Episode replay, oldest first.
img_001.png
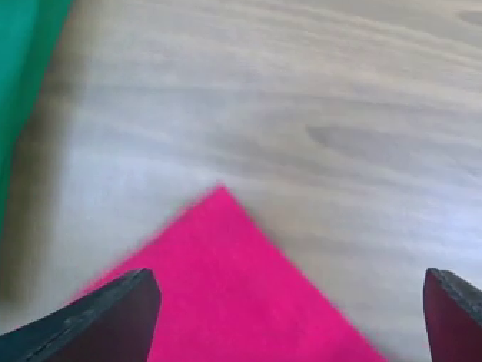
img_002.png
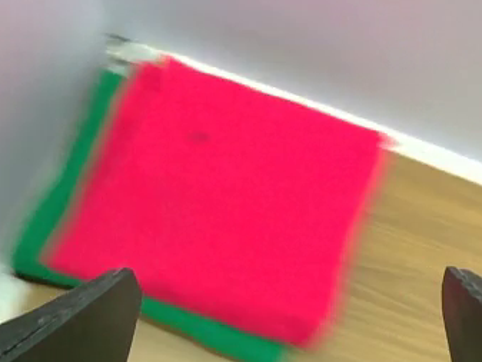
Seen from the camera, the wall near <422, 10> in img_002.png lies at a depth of 17.8 inches.
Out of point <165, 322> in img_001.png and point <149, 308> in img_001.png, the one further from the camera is point <165, 322> in img_001.png.
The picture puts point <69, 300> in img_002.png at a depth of 4.8 inches.
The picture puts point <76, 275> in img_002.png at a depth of 18.1 inches.
